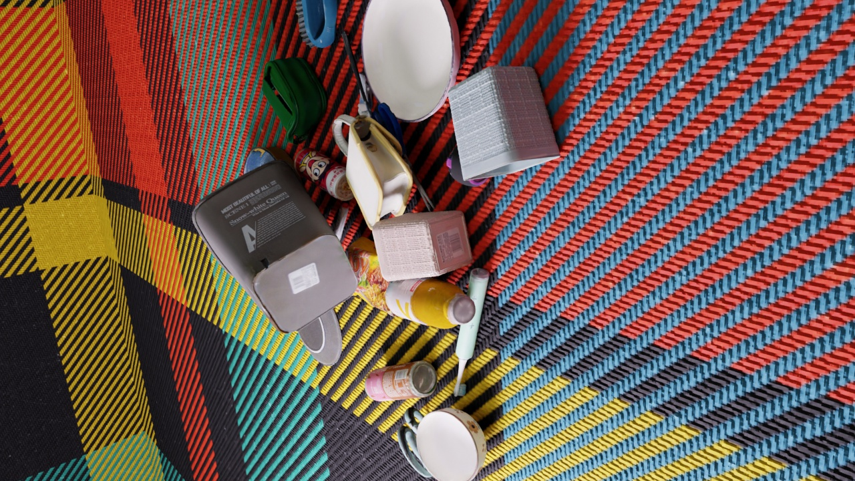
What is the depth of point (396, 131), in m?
0.871
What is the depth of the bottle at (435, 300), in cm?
87.9
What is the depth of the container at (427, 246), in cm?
86.9
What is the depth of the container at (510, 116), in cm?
71.1
